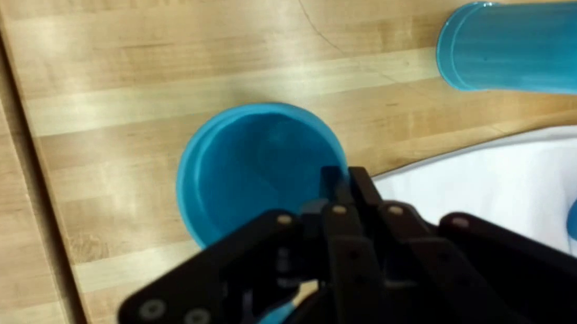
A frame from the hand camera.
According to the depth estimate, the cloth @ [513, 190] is 38.8 centimeters from the camera.
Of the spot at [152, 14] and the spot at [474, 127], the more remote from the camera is the spot at [474, 127].
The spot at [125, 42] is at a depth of 26.6 centimeters.
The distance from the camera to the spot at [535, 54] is 25.2 centimeters.
